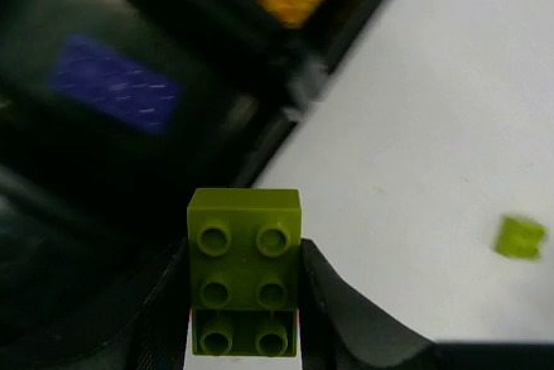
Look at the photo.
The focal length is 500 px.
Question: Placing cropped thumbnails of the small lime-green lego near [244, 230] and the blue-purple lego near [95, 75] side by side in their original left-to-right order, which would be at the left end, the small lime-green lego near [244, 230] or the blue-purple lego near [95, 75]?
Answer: The blue-purple lego.

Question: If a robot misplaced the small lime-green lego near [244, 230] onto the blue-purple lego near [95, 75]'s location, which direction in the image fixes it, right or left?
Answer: Right.

